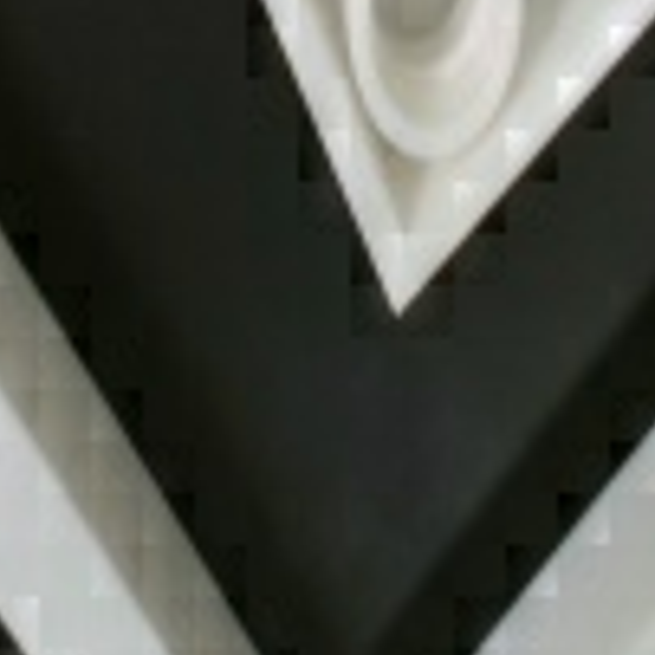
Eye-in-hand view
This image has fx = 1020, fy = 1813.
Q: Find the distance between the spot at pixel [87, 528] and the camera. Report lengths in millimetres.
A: It's 205 millimetres away.
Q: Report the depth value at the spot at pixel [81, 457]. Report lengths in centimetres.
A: Roughly 21.2 centimetres.
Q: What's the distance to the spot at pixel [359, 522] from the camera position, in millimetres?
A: It's 245 millimetres away.
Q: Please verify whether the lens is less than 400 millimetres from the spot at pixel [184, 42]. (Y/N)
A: Y
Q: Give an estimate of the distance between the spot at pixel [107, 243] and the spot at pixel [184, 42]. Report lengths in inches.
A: 1.2 inches
